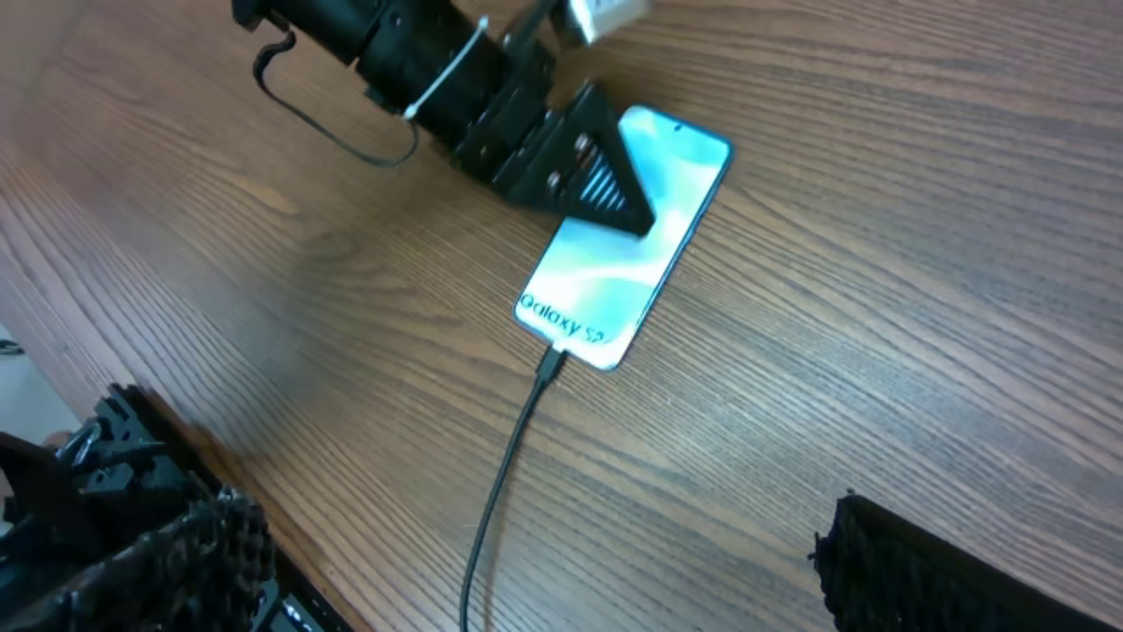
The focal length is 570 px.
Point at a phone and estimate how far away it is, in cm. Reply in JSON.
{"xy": [586, 299], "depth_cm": 35.7}
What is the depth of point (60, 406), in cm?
54.7
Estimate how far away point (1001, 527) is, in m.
0.267
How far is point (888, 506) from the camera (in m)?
0.284
